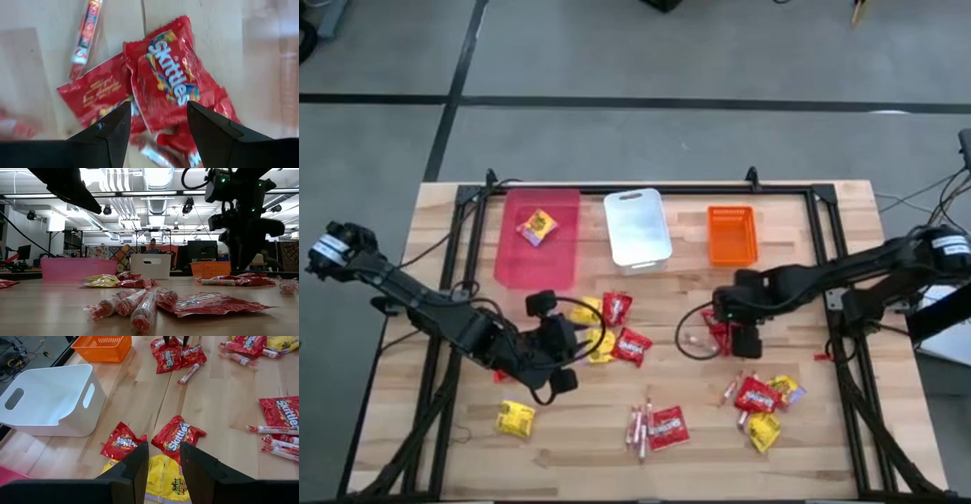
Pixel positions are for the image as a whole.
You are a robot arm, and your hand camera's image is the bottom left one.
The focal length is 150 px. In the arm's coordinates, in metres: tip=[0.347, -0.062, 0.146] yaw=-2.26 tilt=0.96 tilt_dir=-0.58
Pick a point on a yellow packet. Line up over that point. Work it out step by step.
Yellow packet: at (164, 480)
Where the gripper would land: (172, 488)
Gap right in the image ≈ -0.011 m
Gap up in the image ≈ 0.010 m
Image right, in the arm's axes = (cos(yaw), sin(yaw)) = (cos(-2.26), sin(-2.26)) = (-0.636, -0.772)
Image up, in the arm's axes = (-sin(yaw), cos(yaw)) = (0.772, -0.636)
Move = gap right · image right + gap up · image up = -0.011 · (-0.636, -0.772) + 0.010 · (0.772, -0.636) = (0.015, 0.002) m
New position = tip + move = (0.347, -0.062) + (0.015, 0.002) = (0.362, -0.060) m
Distance to move = √(0.015² + 0.002²) = 0.015 m
Lined up already (within 0.02 m)? 0.015 < 0.02, so yes
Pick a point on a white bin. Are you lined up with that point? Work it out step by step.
White bin: at (46, 401)
Where the gripper would land: (172, 488)
Gap right in the image ≈ -0.304 m
Gap up in the image ≈ 0.215 m
Image right, in the arm's axes = (cos(yaw), sin(yaw)) = (cos(-2.26), sin(-2.26)) = (-0.636, -0.772)
Image up, in the arm's axes = (-sin(yaw), cos(yaw)) = (0.772, -0.636)
Move = gap right · image right + gap up · image up = -0.304 · (-0.636, -0.772) + 0.215 · (0.772, -0.636) = (0.359, 0.098) m
New position = tip + move = (0.347, -0.062) + (0.359, 0.098) = (0.706, 0.036) m
Distance to move = √(0.359² + 0.098²) = 0.372 m
Lined up (within 0.02 m)? 0.372 ≥ 0.02, so no
